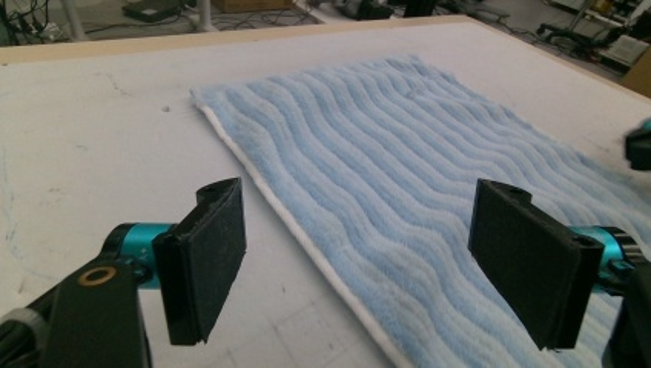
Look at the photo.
Depth of the spot at pixel (192, 353) from the viewer? -> 5.0 inches
What's the camera's distance to the spot at pixel (484, 137)? -> 11.2 inches
Is the spot at pixel (272, 233) nearer to the camera than the spot at pixel (154, 23), or the other way round? -> the spot at pixel (272, 233)
whats closer to the camera the spot at pixel (181, 215) or the spot at pixel (260, 40) -> the spot at pixel (181, 215)
